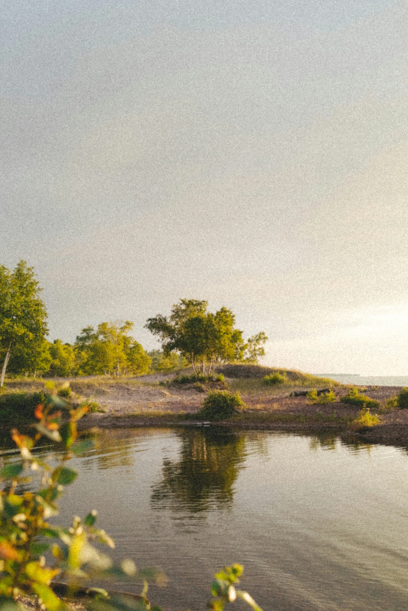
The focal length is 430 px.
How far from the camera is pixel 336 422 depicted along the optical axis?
21811 millimetres

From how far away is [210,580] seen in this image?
592 cm

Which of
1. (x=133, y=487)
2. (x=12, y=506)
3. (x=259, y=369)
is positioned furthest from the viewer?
(x=259, y=369)

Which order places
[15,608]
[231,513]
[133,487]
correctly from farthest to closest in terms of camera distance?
[133,487] > [231,513] > [15,608]

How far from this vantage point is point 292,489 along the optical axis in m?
10.8

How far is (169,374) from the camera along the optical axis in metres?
52.7

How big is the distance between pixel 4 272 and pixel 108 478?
91.7ft

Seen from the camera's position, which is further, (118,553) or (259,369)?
(259,369)

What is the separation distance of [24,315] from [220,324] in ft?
64.4

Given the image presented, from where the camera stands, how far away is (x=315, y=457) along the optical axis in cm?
1455

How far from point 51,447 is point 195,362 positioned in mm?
34128

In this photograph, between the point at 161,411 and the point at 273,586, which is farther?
the point at 161,411

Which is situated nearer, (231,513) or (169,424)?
(231,513)

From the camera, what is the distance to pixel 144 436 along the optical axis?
21.2 m

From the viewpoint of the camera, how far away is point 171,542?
7.44 meters

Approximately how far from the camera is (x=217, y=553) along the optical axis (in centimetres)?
685

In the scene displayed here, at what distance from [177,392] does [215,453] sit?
78.5 feet

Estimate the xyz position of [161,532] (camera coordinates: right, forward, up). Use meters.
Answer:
(-0.80, 7.96, -4.31)

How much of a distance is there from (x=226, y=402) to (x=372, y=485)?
15395mm

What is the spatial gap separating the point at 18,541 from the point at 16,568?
0.07 m

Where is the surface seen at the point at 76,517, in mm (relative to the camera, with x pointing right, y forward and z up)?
(-400, 1322, -670)

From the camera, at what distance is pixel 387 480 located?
36.3ft

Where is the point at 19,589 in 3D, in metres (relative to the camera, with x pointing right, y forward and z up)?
(-0.52, 1.18, -0.80)
